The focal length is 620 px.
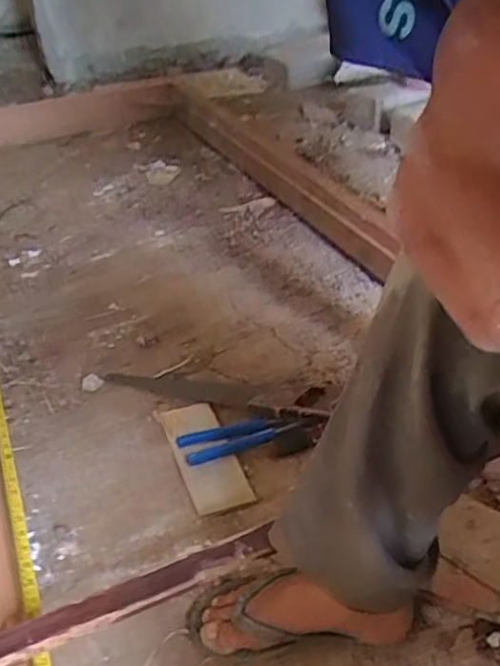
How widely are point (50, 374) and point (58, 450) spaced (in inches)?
7.93

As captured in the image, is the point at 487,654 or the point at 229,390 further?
the point at 229,390

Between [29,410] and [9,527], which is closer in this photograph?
[9,527]

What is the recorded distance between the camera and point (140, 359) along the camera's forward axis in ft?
3.705

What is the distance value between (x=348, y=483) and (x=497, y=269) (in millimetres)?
397

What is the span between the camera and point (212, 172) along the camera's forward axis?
184.2 centimetres

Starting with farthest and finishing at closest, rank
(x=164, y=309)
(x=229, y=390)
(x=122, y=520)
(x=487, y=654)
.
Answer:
(x=164, y=309) → (x=229, y=390) → (x=122, y=520) → (x=487, y=654)

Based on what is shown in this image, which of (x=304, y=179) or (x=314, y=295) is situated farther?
(x=304, y=179)

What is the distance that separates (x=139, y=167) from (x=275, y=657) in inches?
60.73

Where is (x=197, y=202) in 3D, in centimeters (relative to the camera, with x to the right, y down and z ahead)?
(-13.3, -33.3, 167.2)

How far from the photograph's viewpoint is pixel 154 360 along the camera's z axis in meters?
1.123

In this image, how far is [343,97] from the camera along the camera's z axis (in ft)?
7.648

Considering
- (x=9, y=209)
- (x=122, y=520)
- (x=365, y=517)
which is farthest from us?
(x=9, y=209)

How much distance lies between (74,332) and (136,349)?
14.0 cm

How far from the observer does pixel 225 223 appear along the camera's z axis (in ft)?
5.179

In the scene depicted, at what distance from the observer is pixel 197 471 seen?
900 millimetres

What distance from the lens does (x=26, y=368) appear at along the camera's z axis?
1.132 metres

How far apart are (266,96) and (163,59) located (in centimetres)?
55.6

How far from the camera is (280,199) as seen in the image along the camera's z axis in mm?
1695

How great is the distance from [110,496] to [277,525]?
328mm

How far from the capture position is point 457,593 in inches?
27.75

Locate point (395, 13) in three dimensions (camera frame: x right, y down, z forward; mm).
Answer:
(158, -342, 709)

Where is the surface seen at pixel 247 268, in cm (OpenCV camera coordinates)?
(-0.5, -13.7, 138.9)
